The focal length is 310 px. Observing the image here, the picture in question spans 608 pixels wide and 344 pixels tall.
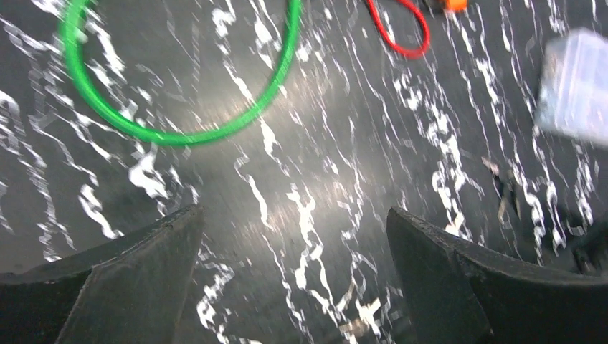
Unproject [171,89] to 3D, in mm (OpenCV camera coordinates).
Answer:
(-122, -82, 298)

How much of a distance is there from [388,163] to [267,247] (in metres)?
0.176

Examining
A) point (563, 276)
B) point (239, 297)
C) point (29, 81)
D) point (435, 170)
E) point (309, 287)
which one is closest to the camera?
point (563, 276)

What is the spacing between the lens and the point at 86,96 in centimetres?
26.9

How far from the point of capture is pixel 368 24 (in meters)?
0.361

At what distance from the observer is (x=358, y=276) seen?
0.375 m

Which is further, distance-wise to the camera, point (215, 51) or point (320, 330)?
point (320, 330)

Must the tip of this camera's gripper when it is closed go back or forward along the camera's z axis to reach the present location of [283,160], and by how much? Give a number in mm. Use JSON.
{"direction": "forward", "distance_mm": 188}

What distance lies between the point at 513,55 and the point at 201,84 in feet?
1.407

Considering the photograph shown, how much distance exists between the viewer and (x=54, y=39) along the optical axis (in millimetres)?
265

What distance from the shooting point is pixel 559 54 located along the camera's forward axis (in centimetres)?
43.0

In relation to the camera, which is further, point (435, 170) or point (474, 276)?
point (435, 170)

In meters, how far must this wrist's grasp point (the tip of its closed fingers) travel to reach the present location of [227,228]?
0.190

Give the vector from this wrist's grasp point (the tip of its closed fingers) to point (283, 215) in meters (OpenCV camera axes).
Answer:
(-0.014, 0.026, 0.191)

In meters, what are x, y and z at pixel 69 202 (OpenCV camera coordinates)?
(-0.206, 0.025, 0.276)

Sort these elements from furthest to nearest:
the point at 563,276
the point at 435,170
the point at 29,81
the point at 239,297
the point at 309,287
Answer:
1. the point at 435,170
2. the point at 309,287
3. the point at 239,297
4. the point at 29,81
5. the point at 563,276

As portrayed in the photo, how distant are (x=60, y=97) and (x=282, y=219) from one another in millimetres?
236

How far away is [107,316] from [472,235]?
45.9 centimetres

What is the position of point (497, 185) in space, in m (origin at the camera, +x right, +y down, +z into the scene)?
(0.285, 0.015, 0.439)

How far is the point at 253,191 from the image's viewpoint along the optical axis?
1.078 feet

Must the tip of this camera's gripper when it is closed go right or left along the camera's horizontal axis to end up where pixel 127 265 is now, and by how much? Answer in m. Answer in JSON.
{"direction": "left", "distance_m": 0.045}

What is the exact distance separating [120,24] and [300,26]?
17.5 centimetres

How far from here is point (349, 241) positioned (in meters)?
0.368

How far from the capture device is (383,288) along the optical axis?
0.387 metres

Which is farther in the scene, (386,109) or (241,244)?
(386,109)

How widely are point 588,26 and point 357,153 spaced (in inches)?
17.79

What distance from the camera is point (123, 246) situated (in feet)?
0.302
